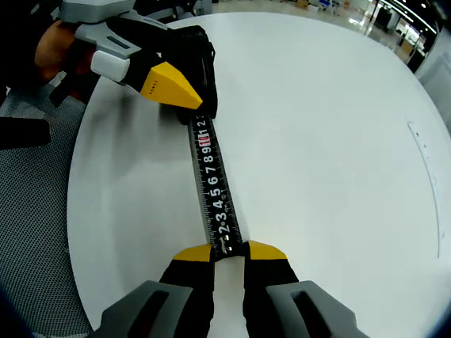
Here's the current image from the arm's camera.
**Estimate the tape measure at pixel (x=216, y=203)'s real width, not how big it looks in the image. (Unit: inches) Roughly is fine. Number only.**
1

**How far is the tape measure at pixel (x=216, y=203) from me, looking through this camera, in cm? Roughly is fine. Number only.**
12

